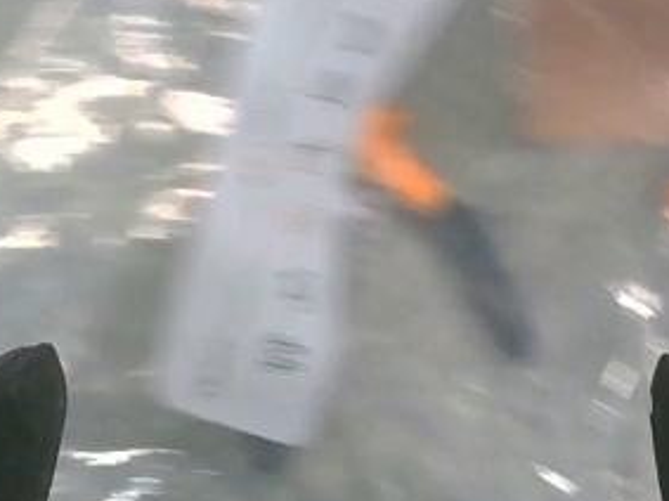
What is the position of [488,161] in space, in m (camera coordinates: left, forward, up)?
(-0.049, 0.320, 0.028)

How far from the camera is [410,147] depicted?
309 millimetres

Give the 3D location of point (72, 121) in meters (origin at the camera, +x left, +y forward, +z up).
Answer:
(0.070, 0.279, 0.035)

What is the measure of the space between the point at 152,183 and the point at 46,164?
28 millimetres

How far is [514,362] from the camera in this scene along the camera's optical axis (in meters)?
0.326

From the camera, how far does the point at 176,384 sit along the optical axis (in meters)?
0.291

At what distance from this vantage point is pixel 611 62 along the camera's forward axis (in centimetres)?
32.1

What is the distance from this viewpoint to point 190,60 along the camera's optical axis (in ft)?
0.945

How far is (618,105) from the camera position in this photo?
1.055ft

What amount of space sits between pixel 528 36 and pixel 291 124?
79mm

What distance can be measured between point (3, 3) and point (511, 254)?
0.166 m

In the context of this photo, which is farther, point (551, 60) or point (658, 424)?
point (551, 60)

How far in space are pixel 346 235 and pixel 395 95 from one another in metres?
0.045

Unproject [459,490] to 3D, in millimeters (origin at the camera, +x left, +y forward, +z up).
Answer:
(-40, 322, -76)

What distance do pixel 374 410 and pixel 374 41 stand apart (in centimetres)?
11.1

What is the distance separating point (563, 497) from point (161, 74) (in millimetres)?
187

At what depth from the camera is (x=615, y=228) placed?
1.106ft

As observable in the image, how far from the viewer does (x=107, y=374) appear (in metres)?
0.284

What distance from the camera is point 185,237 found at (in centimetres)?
29.0
